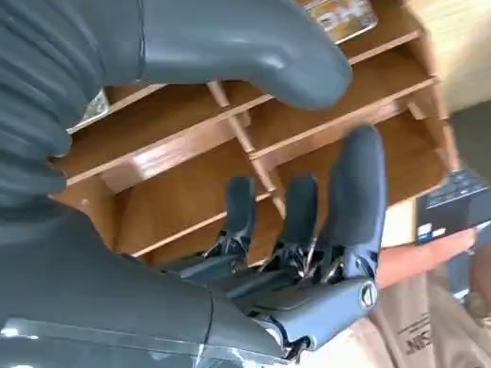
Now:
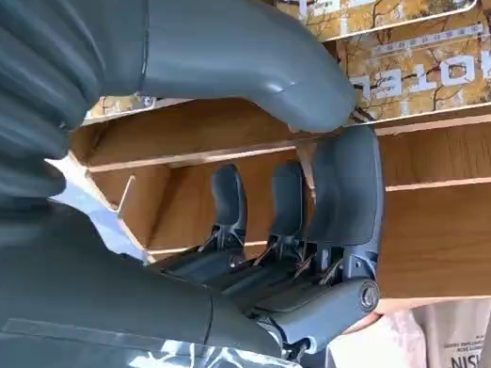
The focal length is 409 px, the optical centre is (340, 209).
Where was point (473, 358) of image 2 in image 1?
[425, 334]
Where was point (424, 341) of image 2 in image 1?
[380, 333]
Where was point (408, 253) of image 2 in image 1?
hidden
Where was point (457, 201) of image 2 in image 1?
hidden
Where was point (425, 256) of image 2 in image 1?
hidden
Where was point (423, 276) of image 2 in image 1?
hidden
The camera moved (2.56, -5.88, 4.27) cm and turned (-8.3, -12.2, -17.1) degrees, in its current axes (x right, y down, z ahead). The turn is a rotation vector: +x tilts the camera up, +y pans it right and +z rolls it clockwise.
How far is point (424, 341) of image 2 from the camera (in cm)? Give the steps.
Same point in image 1: (380, 333)
Lens distortion: small
Without the rotation = (380, 333) rotated by (8.3, 12.2, 17.1) degrees = (437, 293)
Shift in y = 293 - 341 = -48 px
Pixels from centre = 293 - 209 = 84 px
Depth = (focal length * move down - pixels from centre * move ahead) / shift = (409 * (-5.88) - 84 * 4.27) / (-48) = (-2404.92 - 358.68) / (-48) = -2763.6 / (-48) = 57.6 cm
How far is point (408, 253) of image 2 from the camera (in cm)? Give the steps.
Same point in image 1: hidden, so can't triangulate
Depth by eye ≈ 20.3 cm
